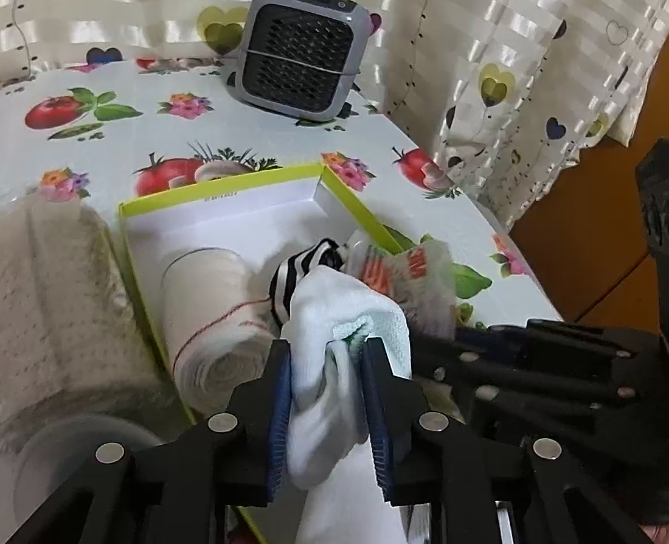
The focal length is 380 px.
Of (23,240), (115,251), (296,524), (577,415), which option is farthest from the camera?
(115,251)

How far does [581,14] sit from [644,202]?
2.266ft

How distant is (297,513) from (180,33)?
1.589 feet

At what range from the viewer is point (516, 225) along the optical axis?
93.5 centimetres

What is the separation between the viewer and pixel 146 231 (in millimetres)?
210

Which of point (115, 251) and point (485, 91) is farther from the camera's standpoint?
point (485, 91)

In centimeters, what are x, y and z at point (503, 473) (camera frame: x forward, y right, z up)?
(6.3, 3.5, -4.1)

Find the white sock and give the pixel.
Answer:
(326, 376)

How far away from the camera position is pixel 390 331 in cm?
12.2

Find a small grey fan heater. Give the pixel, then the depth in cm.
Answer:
(302, 48), 30.3 cm

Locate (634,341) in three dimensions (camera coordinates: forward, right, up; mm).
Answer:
(126, 134, -33)

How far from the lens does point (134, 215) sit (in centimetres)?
19.8

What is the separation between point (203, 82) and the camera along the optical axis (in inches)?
14.55

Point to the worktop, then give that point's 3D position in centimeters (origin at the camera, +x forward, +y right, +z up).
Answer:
[114, 145], at (26.5, -18.7, 10.5)

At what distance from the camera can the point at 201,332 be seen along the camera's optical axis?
0.132 metres

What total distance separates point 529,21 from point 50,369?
67.8cm

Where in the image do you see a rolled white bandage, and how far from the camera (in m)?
(217, 322), 0.136 m

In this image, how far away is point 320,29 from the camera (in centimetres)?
28.9

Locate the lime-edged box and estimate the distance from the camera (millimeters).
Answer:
(229, 194), 237 millimeters

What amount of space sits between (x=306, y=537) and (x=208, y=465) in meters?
0.075

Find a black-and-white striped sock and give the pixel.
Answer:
[308, 267]

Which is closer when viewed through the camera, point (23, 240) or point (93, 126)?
point (23, 240)

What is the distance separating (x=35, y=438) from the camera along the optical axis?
0.085 meters
